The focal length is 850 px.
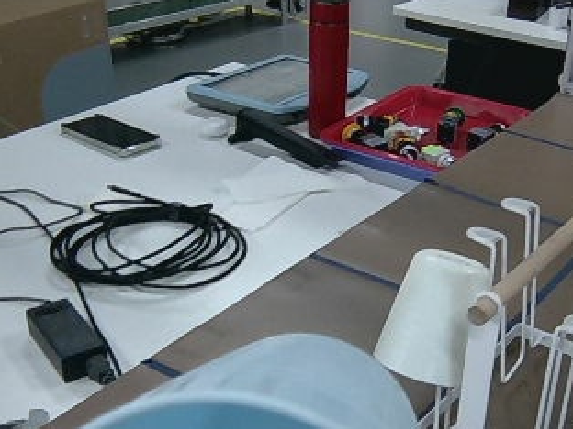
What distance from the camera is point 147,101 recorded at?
156.3 cm

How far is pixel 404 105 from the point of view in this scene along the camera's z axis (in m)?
1.51

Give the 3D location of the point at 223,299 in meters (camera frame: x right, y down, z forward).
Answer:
(-0.071, 0.098, 0.983)

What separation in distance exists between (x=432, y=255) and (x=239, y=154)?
31.00 inches

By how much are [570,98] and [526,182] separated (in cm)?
36.5

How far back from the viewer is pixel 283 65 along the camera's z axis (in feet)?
5.39

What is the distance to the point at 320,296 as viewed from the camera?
84.9cm

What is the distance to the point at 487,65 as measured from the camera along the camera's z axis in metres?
2.15

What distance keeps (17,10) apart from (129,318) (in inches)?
95.53

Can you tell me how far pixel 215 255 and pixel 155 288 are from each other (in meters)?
0.10

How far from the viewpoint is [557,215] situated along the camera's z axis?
1008mm

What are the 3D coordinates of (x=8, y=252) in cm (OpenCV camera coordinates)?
(-33.7, 4.7, 108.5)

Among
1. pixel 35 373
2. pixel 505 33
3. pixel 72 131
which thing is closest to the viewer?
pixel 35 373

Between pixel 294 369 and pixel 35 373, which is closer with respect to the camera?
pixel 294 369

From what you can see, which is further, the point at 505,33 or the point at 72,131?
the point at 505,33

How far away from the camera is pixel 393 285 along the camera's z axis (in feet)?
2.85

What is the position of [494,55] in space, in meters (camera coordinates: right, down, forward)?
(0.526, -0.402, 2.130)

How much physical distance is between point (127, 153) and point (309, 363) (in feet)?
3.92

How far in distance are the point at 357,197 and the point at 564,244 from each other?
25.37 inches

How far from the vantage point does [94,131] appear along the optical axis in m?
1.41

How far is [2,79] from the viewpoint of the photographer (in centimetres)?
299.5

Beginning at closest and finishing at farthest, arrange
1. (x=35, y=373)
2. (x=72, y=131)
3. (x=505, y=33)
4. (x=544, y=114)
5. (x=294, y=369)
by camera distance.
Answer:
(x=294, y=369) < (x=35, y=373) < (x=544, y=114) < (x=72, y=131) < (x=505, y=33)

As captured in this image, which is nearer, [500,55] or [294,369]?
[294,369]
